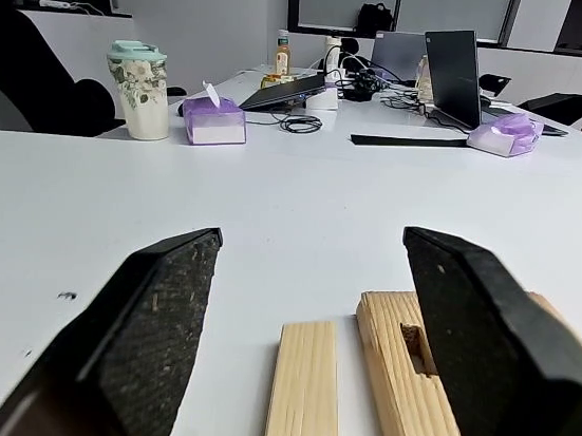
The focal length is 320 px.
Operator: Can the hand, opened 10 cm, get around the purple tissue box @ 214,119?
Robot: Yes
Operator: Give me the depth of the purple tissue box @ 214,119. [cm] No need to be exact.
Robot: 56
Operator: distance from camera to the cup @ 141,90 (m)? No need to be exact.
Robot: 0.52
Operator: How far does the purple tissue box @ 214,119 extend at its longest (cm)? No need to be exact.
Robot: 10
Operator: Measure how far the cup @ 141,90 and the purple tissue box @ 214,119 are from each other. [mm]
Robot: 121
